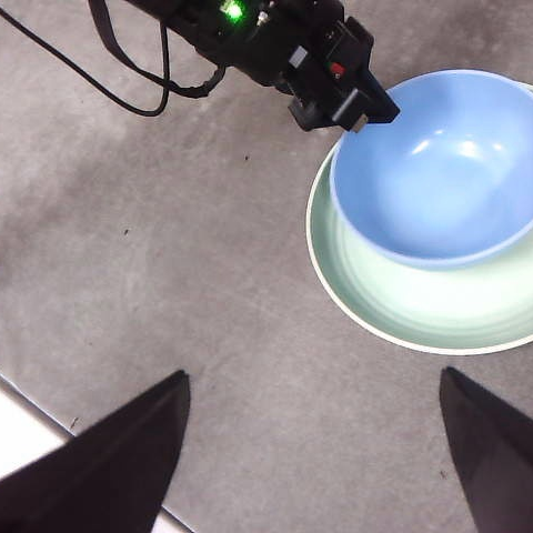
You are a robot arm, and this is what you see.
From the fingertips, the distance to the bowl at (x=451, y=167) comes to 28 cm.
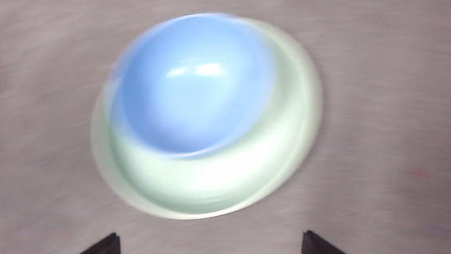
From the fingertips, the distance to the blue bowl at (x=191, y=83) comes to 27 cm.
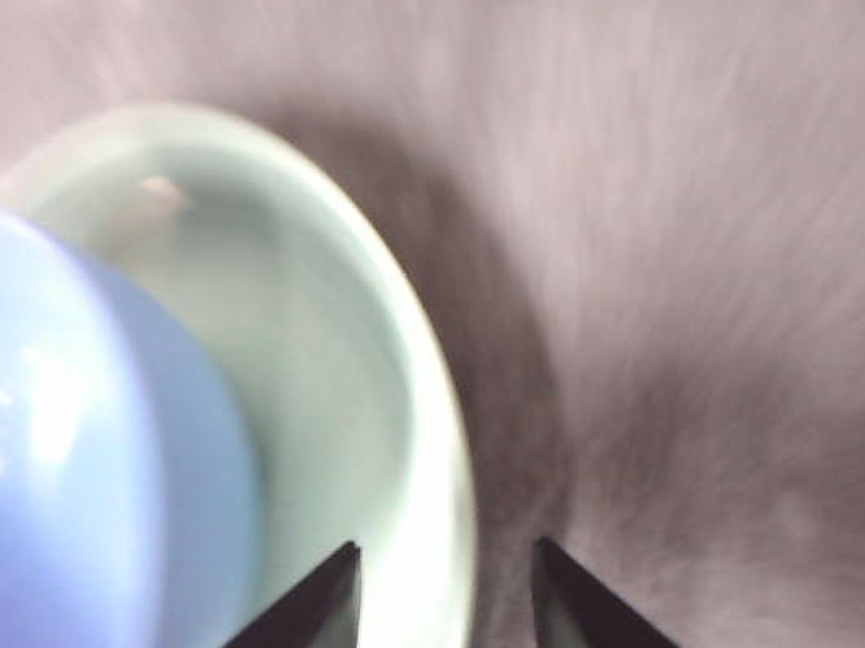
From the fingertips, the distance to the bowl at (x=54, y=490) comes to 12 cm.
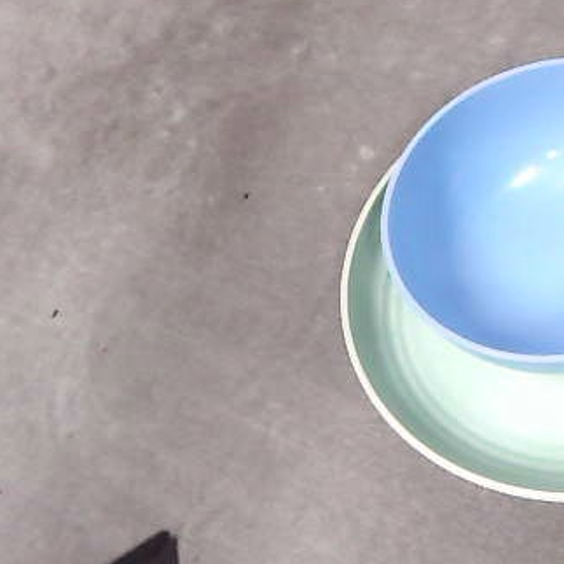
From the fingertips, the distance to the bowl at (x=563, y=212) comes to 28 cm.
